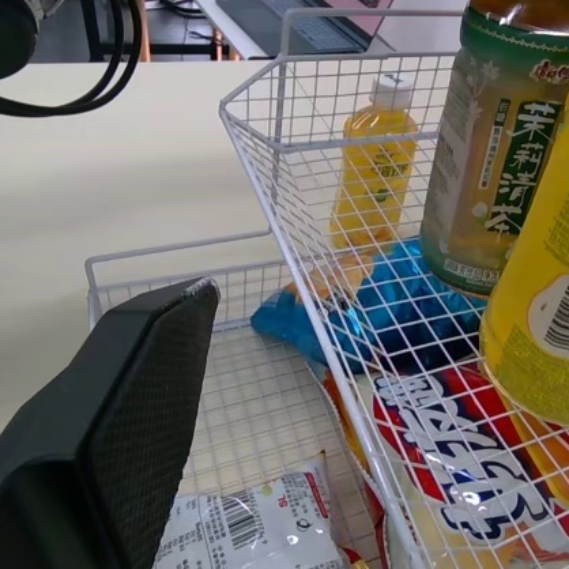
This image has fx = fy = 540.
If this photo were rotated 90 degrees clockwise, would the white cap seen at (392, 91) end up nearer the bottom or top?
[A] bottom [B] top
A
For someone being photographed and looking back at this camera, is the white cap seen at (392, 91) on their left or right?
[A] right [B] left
B
